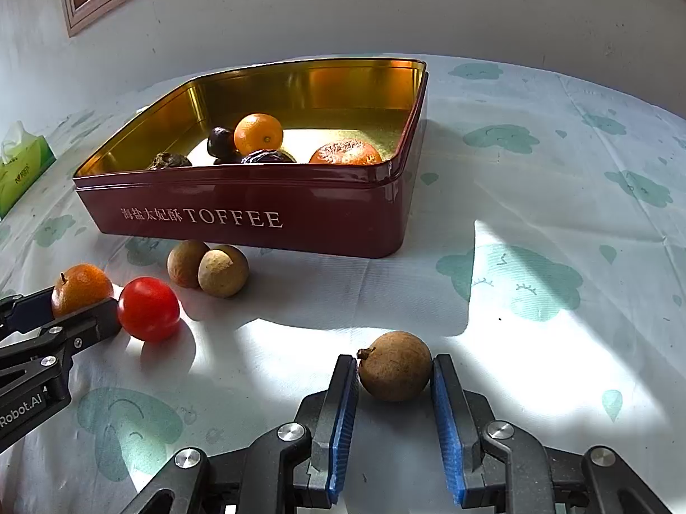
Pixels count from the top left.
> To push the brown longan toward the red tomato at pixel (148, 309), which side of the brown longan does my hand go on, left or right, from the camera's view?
right
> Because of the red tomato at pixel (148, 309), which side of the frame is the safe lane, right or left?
right
